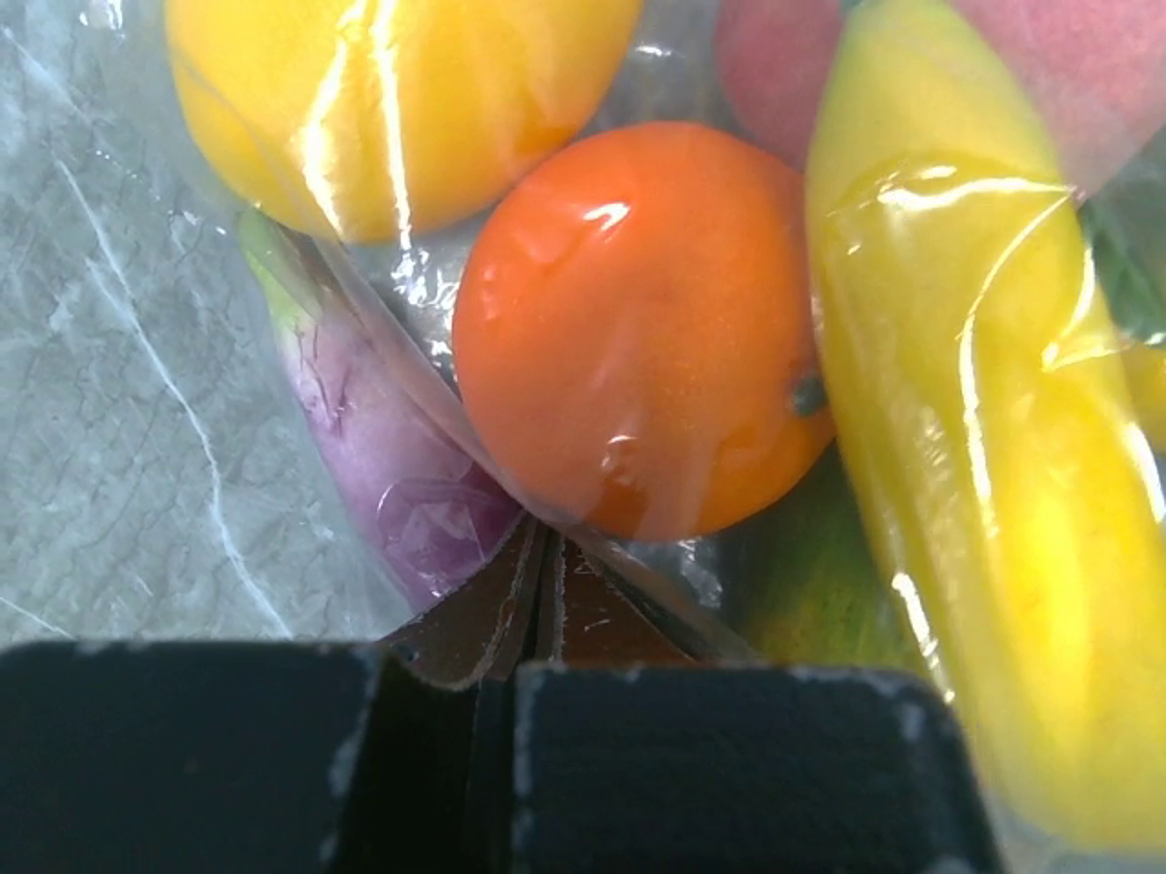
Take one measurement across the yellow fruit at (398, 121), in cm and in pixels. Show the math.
Real span ~ 6.5 cm
Endpoints: (188, 121), (587, 121)
Apparent span = 587 - 188 = 399 px
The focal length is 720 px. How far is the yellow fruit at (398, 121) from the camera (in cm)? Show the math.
Distance = focal length * real span / apparent span = 720 * 6.5 / 399 = 11.7 cm
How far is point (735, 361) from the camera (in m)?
0.108
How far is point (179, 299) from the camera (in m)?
0.172
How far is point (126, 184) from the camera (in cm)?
16.5
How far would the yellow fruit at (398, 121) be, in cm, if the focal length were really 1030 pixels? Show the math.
Distance = focal length * real span / apparent span = 1030 * 6.5 / 399 = 16.8 cm
